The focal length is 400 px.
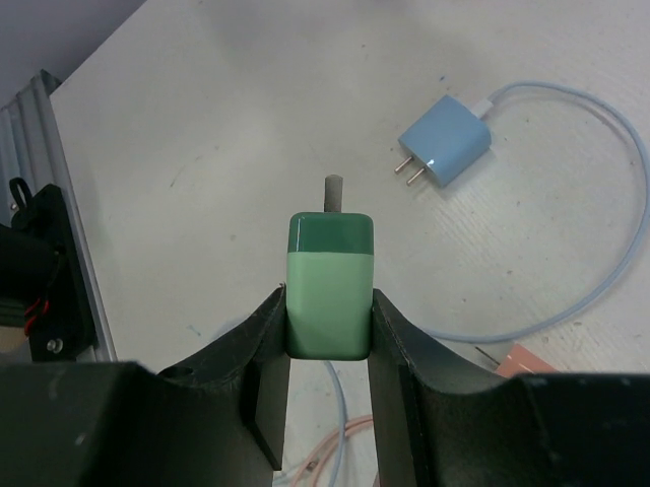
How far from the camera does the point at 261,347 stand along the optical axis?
0.090m

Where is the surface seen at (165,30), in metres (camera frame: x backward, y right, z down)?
(-0.443, -0.189, -0.246)

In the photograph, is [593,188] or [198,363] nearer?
[198,363]

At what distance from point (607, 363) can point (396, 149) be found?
0.183 meters

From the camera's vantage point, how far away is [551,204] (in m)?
0.237

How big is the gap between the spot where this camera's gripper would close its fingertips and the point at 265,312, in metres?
0.040

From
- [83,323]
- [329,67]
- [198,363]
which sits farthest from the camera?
[83,323]

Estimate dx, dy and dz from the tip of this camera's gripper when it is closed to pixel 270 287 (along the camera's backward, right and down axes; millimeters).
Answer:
(-150, -45, 10)

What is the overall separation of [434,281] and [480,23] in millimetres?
192

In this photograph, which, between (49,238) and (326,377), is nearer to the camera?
(326,377)

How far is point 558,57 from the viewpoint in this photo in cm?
25.8

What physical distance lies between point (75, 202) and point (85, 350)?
167mm

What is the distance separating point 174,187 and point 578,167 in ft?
1.061

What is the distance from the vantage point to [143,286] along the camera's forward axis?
353 millimetres

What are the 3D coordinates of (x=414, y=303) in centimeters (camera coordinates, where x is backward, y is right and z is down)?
(-25.4, 5.2, 3.4)

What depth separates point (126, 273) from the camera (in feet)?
1.200

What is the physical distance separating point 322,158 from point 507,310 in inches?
6.79

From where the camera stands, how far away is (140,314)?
0.345m

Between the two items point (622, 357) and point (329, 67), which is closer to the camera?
point (622, 357)

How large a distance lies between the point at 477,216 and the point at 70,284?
0.364 meters

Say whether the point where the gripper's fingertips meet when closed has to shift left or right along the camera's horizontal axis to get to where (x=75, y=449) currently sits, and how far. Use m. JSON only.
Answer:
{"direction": "left", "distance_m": 0.018}

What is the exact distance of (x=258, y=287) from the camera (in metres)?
0.304

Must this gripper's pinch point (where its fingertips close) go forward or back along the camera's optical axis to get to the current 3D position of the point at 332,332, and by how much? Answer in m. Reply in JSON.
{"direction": "back", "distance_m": 0.032}

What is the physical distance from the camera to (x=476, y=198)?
25.6cm

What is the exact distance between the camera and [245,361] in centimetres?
7.7

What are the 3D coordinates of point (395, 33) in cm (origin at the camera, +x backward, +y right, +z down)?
(-31.5, 5.0, -17.2)

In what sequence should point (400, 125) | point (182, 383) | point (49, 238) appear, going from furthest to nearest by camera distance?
1. point (49, 238)
2. point (400, 125)
3. point (182, 383)
